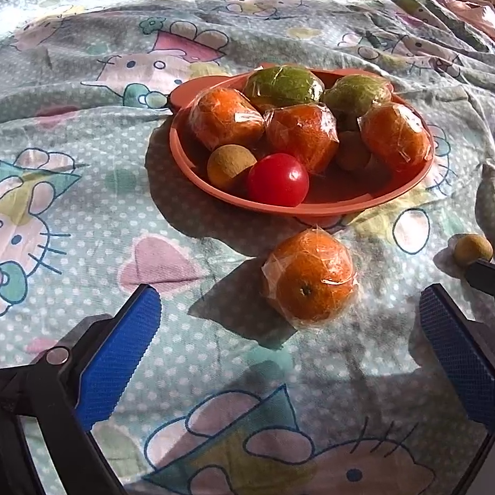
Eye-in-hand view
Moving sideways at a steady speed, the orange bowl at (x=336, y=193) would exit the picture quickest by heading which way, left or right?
right

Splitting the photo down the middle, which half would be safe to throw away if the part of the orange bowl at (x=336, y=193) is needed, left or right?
left

